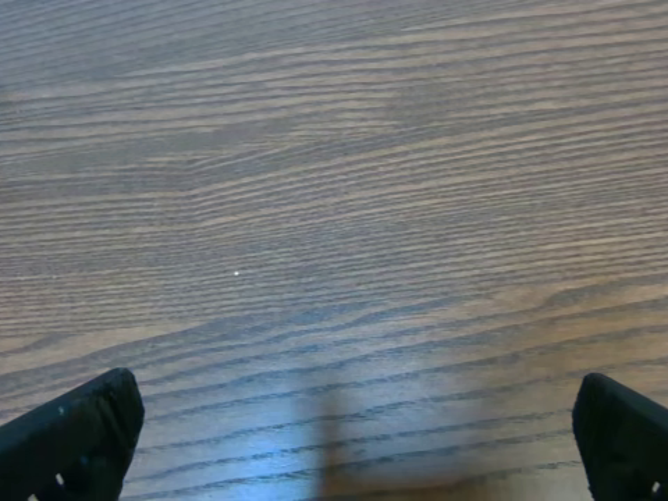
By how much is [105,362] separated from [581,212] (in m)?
0.22

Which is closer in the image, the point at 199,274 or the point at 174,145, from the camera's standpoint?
the point at 199,274

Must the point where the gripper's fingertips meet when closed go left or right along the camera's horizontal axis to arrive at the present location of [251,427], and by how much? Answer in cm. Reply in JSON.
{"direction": "left", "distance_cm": 3.8}

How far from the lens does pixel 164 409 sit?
7.66 inches

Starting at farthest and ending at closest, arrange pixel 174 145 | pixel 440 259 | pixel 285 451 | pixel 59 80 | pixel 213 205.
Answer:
pixel 59 80 → pixel 174 145 → pixel 213 205 → pixel 440 259 → pixel 285 451

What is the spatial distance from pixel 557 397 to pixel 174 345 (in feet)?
0.53

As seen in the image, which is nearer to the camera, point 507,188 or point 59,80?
point 507,188

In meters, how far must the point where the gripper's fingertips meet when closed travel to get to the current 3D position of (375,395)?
0.09

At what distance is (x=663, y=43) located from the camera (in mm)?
230

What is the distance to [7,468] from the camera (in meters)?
0.07

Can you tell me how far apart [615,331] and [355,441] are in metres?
0.11

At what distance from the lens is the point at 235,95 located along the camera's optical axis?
264 millimetres

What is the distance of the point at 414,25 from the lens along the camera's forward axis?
0.27 m

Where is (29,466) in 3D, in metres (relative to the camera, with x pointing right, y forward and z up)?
(-0.046, 0.070, -0.033)

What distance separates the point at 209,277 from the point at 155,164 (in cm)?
7.9

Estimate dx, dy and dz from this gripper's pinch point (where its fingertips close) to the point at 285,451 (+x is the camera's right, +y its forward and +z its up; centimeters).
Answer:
(-2.3, 8.0, -4.8)

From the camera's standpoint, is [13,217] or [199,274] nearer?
[199,274]

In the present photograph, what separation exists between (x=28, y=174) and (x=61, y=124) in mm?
36

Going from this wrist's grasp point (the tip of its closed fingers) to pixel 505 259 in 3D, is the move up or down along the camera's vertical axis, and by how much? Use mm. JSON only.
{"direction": "up", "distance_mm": 28}

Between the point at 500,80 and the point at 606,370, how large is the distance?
15.3cm

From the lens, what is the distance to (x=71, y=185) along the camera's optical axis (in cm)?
25.6

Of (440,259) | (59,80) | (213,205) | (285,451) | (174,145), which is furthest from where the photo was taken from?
(59,80)

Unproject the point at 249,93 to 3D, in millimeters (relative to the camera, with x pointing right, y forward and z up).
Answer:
(-48, 263, 89)

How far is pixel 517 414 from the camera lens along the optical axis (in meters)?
0.17

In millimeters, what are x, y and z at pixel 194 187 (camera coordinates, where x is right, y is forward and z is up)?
(-73, 241, 33)

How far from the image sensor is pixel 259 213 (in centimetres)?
22.7

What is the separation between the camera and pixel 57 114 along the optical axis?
0.926 feet
